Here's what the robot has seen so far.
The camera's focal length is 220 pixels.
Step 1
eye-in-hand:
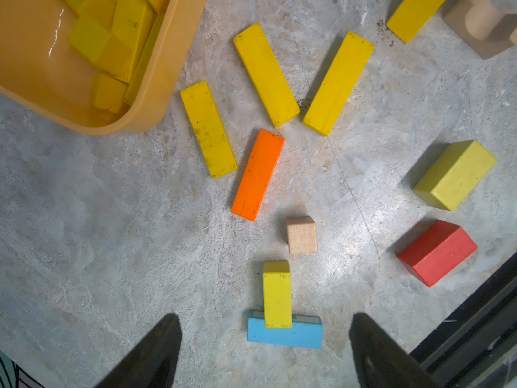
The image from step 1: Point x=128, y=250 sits 26 centimeters from the camera.
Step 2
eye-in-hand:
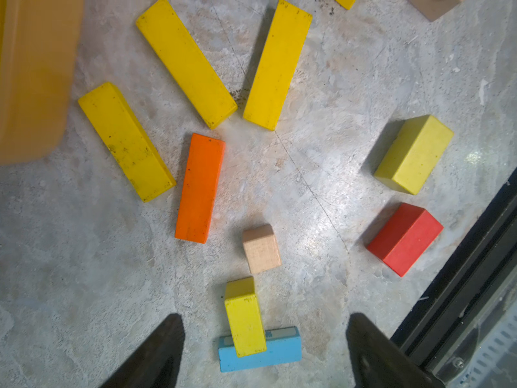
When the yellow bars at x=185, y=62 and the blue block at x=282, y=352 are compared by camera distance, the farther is the blue block.
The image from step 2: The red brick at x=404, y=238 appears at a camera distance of 19 centimeters.
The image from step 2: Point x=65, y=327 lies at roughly 22 centimeters from the camera.
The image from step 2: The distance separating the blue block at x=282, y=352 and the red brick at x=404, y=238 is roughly 16 centimeters.
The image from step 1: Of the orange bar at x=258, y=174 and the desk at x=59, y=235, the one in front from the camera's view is the orange bar.
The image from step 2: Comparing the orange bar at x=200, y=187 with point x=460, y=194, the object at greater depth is point x=460, y=194.
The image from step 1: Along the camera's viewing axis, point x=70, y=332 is 28 centimeters out.
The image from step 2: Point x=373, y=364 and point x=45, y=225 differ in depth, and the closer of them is point x=373, y=364.
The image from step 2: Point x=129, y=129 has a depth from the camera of 18 centimeters.
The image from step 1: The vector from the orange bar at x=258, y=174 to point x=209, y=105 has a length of 8 centimeters.
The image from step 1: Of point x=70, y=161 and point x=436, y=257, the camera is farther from point x=70, y=161.
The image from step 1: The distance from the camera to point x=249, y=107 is 24 centimeters.
